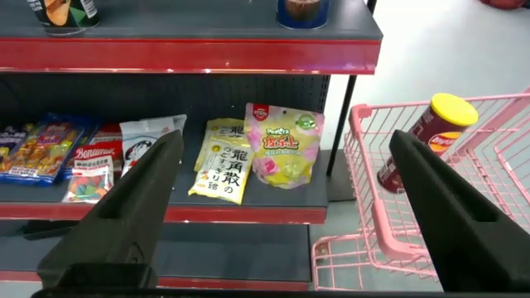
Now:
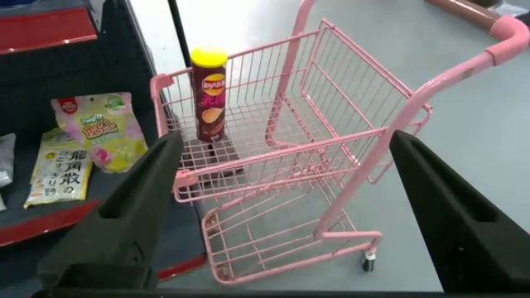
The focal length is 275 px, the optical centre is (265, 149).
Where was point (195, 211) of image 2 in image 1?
[307, 232]
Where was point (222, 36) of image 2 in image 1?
hidden
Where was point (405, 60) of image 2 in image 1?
out of view
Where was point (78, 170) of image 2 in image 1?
[239, 171]
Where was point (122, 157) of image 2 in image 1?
[286, 173]
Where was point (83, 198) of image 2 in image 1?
[239, 201]
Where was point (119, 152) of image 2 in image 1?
[286, 168]
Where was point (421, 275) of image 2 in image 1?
out of view
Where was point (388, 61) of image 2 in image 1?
out of view
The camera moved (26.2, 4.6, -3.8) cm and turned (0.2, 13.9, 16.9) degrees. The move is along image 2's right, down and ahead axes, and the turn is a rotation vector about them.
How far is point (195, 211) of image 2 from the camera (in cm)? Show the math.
In image 1: (307, 232)
Lens distortion: small
Without the rotation = (307, 232) rotated by (-0.2, -13.9, -16.9) degrees = (263, 226)
Shift in x = 263 - 195 = 68 px
Pixels from centre = 263 - 265 = -2 px
Depth = (focal length * move right - pixels from centre * move ahead) / shift = (275 * 26.2 - (-2) * (-3.8)) / 68 = (7205 - 7.6) / 68 = 7197.4 / 68 = 105.8 cm
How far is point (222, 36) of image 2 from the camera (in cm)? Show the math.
In image 1: hidden, so can't triangulate
Depth: about 219.8 cm
